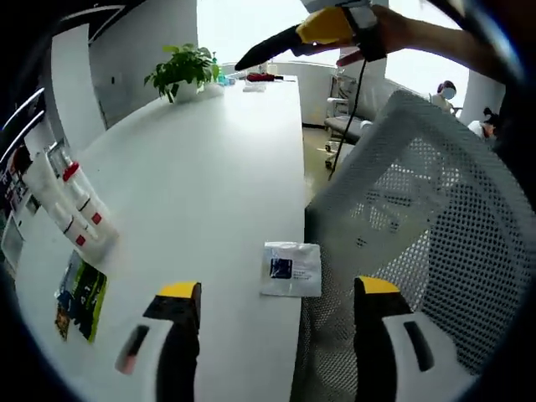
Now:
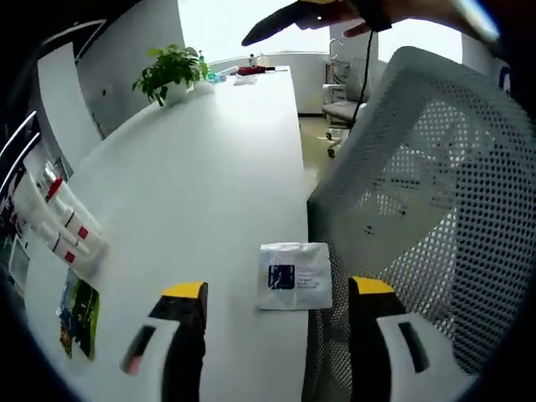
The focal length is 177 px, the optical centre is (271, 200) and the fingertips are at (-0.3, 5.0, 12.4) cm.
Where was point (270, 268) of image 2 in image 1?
[272, 261]
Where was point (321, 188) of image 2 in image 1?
[318, 199]
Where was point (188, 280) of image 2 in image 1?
[187, 277]
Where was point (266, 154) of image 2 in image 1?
[272, 162]
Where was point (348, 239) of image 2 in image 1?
[340, 244]
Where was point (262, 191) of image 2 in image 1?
[266, 196]
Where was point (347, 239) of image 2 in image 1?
[339, 243]
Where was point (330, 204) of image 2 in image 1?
[325, 213]
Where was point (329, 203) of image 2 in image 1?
[324, 211]
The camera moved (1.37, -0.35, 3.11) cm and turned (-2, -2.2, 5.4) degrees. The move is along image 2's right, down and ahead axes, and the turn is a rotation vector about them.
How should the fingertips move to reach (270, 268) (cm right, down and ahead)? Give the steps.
Match in image 1: (272, 261)
Lens distortion: too large to triangulate
Depth ≈ 15.0 cm
Right of the camera ≈ 0.0 cm
Down from the camera ≈ 6.1 cm
From the fingertips = (right, down, depth) - fingertips = (0.0, 6.1, 15.0) - (-0.3, 5.0, 12.4) = (0.3, 1.1, 2.6) cm
Between the fingers? no
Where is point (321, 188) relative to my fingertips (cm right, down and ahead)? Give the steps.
Match in image 1: (318, 199)
Lens distortion: small
Without the rotation = (318, 199) rotated by (2, 2.2, -5.4) degrees = (325, 188)
Disparity in x = 325 - 321 = 4 px, too small to triangulate
Depth ≈ 18.5 cm
Right of the camera ≈ 5.4 cm
Down from the camera ≈ -1.3 cm
From the fingertips = (right, down, depth) - fingertips = (5.4, -1.3, 18.5) - (-0.3, 5.0, 12.4) = (5.7, -6.3, 6.1) cm
Between the fingers? no
